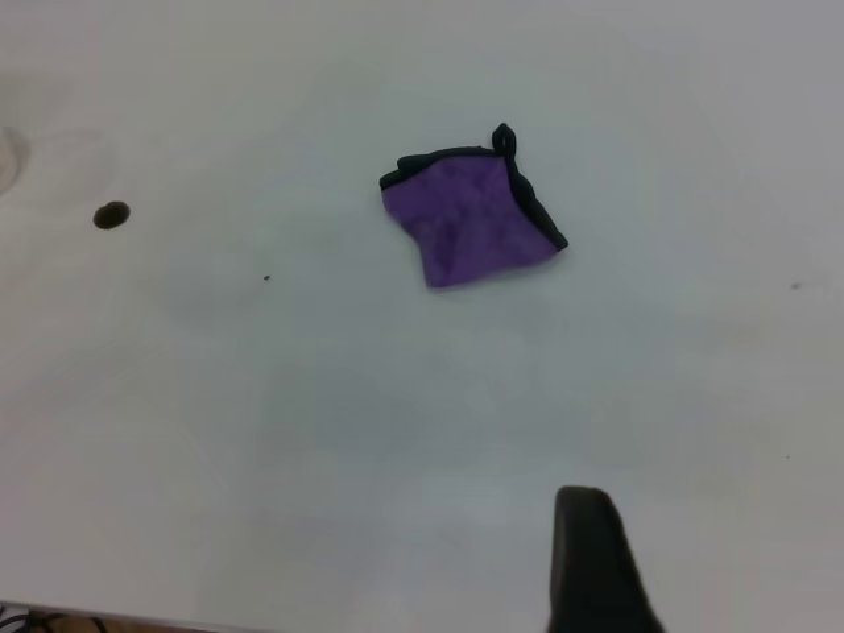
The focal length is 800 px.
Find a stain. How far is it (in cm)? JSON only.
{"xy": [112, 214], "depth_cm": 63.7}
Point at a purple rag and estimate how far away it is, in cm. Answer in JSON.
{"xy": [472, 214], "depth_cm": 59.8}
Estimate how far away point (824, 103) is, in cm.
63.9
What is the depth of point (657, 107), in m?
0.651
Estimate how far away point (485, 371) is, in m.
0.534
